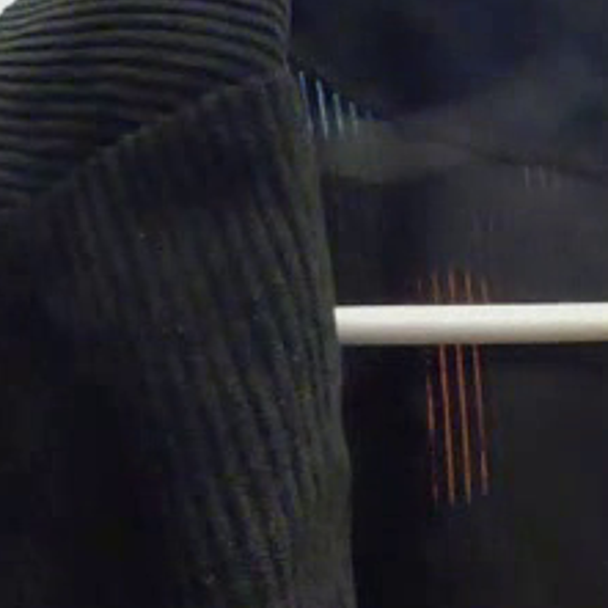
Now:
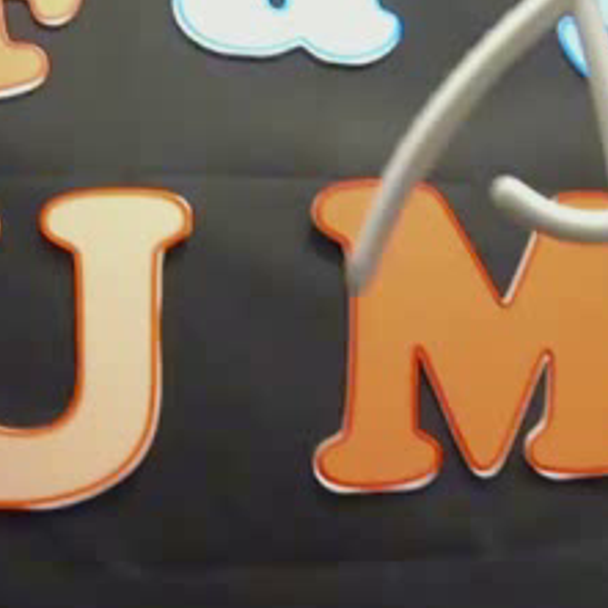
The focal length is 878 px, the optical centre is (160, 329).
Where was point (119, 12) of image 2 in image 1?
out of view
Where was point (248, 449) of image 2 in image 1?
out of view
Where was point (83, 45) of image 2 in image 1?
out of view
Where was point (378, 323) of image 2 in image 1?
out of view
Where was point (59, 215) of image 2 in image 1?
out of view
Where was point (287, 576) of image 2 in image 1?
out of view
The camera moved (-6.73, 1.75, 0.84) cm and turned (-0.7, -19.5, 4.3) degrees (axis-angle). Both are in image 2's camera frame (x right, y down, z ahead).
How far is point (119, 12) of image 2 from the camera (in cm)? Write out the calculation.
In image 1: out of view, so can't triangulate
Depth by eye ≈ 73.2 cm
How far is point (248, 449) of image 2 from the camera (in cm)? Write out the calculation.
In image 1: out of view, so can't triangulate
Depth by eye ≈ 69.3 cm
